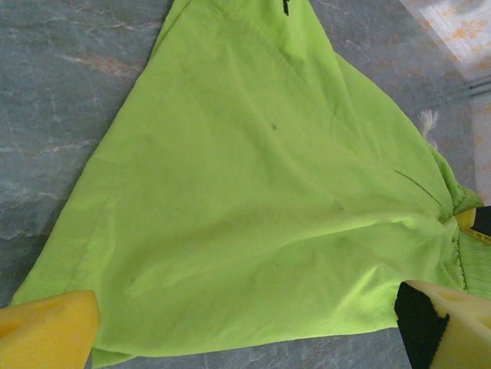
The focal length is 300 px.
Robot self-check: advance 0.08 m in gripper direction; still short of the lime green shorts at pixel (253, 215)?
Yes.
The lime green shorts at pixel (253, 215), left or right of the fingertips, and how much?
0.006 m to the right, more or less.
